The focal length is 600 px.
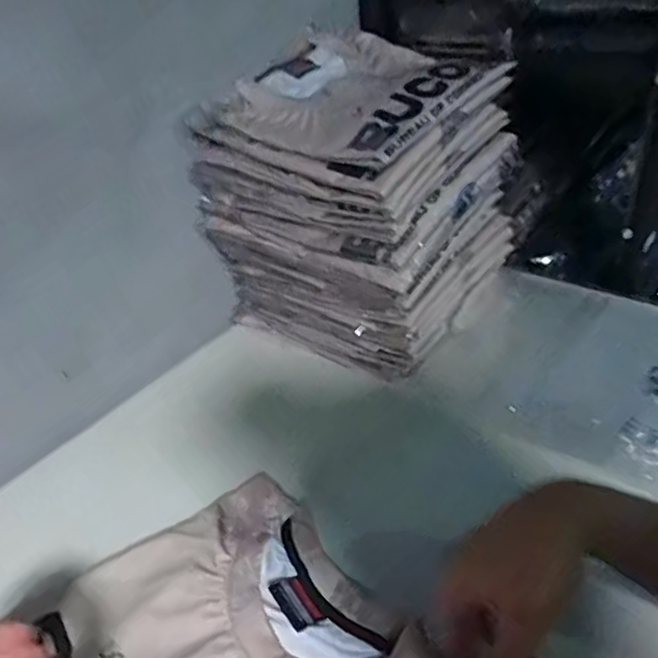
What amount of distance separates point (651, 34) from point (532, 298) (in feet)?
1.025

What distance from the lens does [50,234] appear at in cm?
61.6

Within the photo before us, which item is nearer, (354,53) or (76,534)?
(76,534)

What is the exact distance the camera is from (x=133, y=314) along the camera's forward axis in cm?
66.0

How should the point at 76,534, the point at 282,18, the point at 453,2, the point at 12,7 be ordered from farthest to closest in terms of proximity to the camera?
the point at 453,2, the point at 282,18, the point at 76,534, the point at 12,7

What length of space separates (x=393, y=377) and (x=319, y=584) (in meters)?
0.272

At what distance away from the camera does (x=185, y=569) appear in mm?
470

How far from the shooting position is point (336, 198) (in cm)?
56.1

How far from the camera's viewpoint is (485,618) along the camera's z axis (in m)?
0.395

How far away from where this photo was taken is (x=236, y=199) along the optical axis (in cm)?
65.1

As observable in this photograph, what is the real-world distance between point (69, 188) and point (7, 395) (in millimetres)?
219

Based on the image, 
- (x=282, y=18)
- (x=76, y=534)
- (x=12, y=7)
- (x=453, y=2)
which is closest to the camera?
(x=12, y=7)

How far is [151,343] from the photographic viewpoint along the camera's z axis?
672mm

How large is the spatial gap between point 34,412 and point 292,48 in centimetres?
48.7

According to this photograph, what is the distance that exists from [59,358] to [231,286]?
8.49 inches

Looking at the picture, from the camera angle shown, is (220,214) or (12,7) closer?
(12,7)

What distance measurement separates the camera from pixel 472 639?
0.391m

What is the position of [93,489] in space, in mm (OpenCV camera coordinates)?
(-245, 167, 625)

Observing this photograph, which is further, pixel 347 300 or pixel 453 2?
pixel 453 2

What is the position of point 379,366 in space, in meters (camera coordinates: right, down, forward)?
(0.058, 0.043, 0.685)

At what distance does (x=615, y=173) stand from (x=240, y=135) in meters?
0.736

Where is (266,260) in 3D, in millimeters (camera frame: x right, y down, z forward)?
(-71, -78, 682)

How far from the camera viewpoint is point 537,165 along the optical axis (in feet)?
3.036
